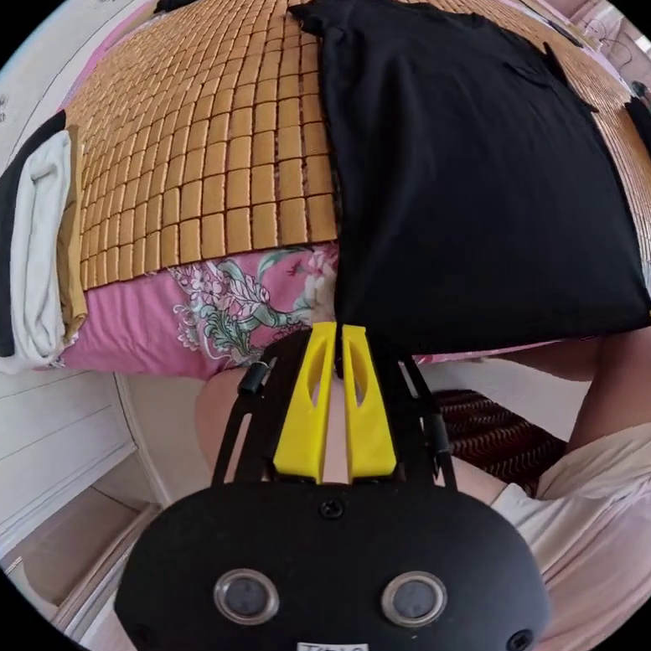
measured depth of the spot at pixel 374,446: 6.5 cm
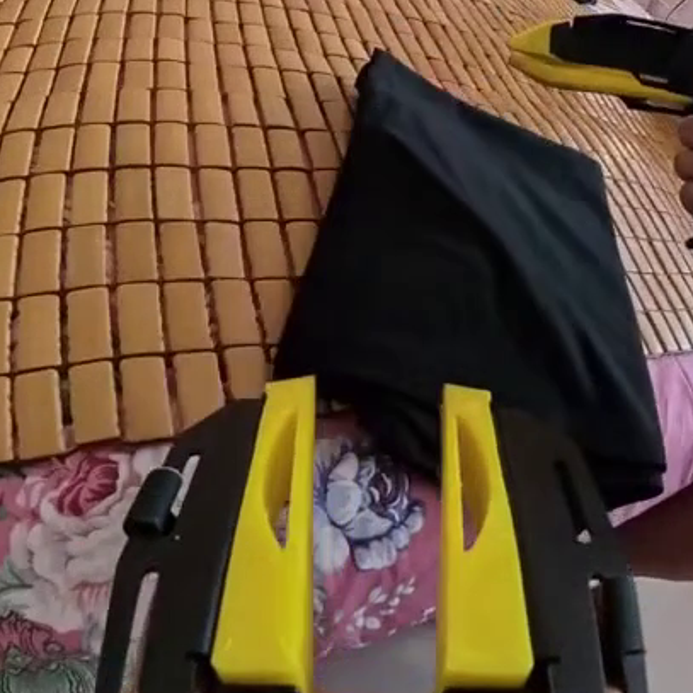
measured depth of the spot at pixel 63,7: 28.9 cm
